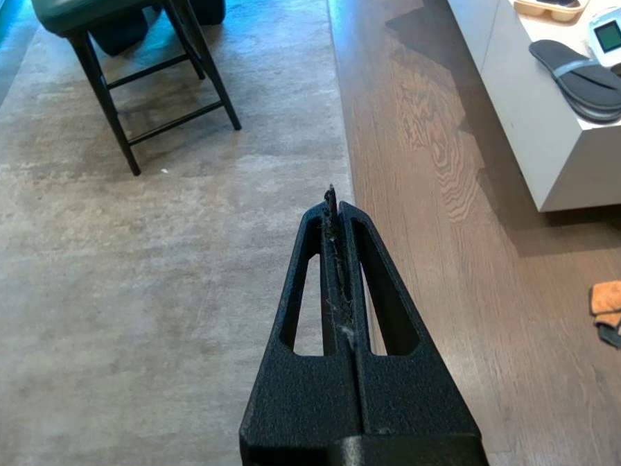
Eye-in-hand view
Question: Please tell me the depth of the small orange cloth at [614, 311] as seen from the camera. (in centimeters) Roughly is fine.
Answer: 112

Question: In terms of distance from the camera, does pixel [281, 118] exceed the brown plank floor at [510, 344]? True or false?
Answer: true

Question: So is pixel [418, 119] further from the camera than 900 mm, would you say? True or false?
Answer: true

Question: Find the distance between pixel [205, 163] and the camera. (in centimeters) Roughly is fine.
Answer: 158

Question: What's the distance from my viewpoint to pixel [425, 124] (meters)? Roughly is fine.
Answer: 1.59

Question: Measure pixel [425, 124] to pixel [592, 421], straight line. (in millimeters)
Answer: 1012

